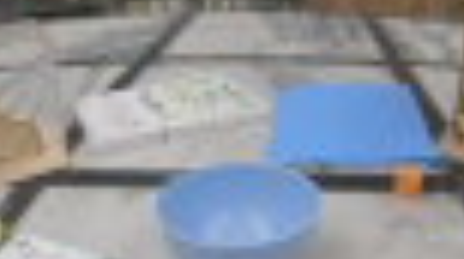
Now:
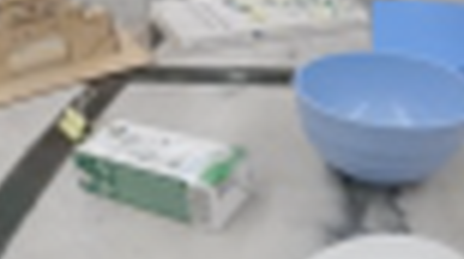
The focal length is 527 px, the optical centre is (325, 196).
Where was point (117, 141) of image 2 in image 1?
[20, 254]
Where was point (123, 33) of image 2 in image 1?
[46, 135]
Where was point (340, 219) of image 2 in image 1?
out of view
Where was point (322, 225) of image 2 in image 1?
out of view
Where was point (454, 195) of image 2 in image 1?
out of view
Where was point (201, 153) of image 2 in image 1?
out of view
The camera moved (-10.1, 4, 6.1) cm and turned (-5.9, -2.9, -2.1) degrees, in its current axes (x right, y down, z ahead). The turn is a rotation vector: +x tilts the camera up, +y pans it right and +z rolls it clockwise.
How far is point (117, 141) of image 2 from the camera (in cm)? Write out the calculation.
Match in image 1: (20, 254)
Lens distortion: too large to triangulate
Estimated depth ≈ 37.8 cm
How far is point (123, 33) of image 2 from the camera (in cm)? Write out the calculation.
Match in image 1: (46, 135)
Lens distortion: too large to triangulate
Estimated depth ≈ 59.8 cm
